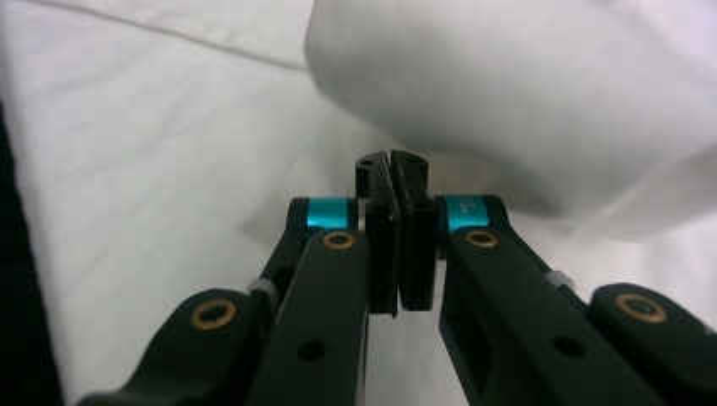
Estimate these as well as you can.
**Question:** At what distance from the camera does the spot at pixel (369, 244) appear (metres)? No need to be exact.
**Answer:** 0.07

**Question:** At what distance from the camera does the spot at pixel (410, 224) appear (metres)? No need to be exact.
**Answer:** 0.08

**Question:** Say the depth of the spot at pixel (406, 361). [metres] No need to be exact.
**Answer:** 0.10

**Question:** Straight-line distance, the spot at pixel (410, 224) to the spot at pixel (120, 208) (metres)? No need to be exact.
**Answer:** 0.09

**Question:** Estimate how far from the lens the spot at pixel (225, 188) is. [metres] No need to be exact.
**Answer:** 0.12

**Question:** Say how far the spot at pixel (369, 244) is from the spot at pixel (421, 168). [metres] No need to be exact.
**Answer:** 0.03

